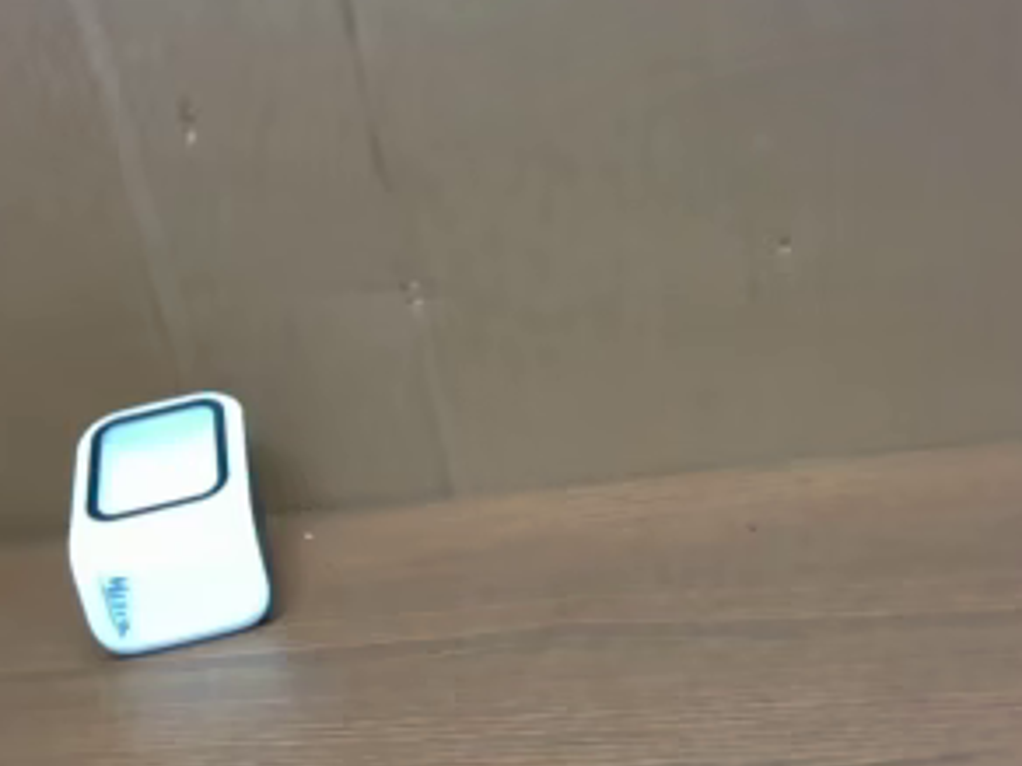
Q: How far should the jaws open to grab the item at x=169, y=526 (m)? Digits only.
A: 0.093
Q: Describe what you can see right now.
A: A small white, rounded object with a dark-edged panel stands on a brown wood-grain surface, in front of a plain grey-brown wall with a few small marks.
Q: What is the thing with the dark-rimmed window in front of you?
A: It's a small white device or case with rounded corners and some dark lettering, but I can't tell exactly what it's for.
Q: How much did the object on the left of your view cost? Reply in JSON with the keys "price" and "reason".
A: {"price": null, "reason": "The photo doesn't show what the object cost."}
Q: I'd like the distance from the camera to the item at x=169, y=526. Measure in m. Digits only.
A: 0.538
